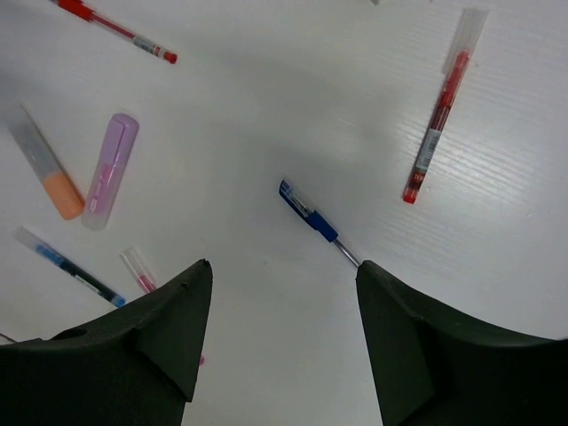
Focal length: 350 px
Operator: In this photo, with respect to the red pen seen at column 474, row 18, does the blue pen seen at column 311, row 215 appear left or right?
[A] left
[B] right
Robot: A
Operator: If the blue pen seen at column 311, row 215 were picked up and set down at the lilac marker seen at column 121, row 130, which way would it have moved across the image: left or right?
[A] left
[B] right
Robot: A
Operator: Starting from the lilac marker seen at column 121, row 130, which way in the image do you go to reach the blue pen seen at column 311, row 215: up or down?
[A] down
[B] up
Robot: A
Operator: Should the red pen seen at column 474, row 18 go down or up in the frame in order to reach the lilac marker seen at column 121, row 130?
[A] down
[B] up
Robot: A
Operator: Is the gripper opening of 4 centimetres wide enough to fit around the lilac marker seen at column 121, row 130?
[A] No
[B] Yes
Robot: B
